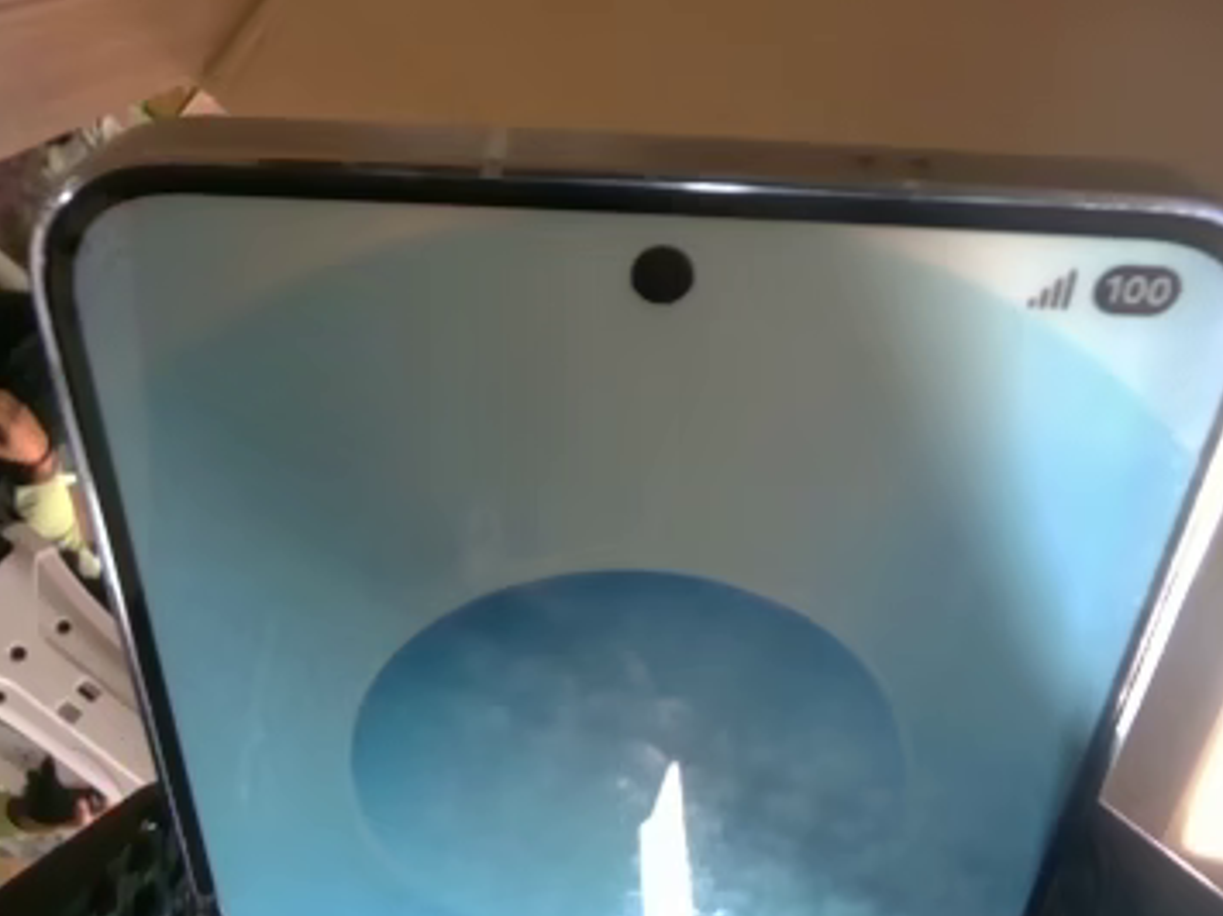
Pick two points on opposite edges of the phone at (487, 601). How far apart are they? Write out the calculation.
Physical size ≈ 7.0 cm
Edges: (115, 586), (1161, 630)
Size in the image = √((1161 − 115)² + (630 − 586)²) = 1047 px
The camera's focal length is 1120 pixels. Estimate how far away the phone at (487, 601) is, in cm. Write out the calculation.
Depth = focal length × physical size / size in the image = 1120 × 7.0 / 1047 = 7.5 cm
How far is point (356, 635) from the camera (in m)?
0.08
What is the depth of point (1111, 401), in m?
0.07
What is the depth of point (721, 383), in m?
0.07
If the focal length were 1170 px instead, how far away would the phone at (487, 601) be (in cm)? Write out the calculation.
Depth = focal length × physical size / size in the image = 1170 × 7.0 / 1047 = 7.8 cm
